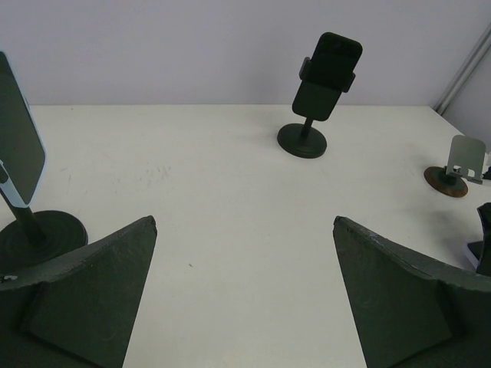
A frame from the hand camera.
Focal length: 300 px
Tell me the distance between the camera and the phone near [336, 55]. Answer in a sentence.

From the lens, the phone near [336, 55] is about 19.5 inches away.

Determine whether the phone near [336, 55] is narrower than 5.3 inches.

Yep.

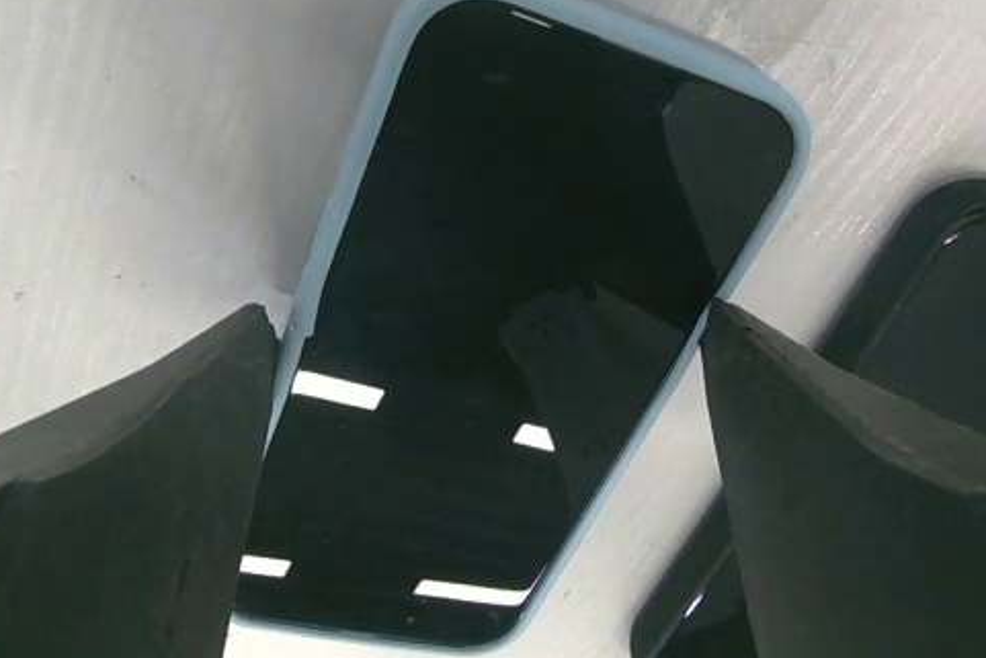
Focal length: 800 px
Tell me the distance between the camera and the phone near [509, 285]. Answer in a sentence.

From the lens, the phone near [509, 285] is about 5.8 inches away.

